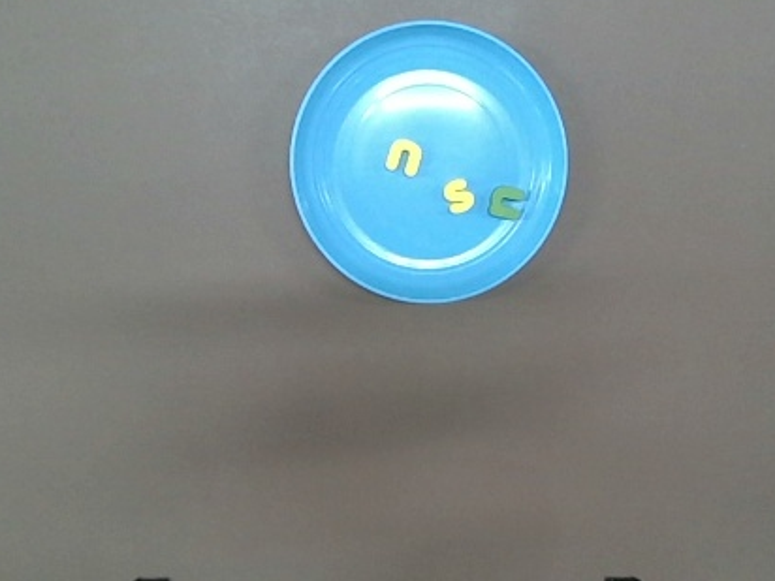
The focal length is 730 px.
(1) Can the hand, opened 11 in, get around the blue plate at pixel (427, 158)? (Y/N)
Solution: Y
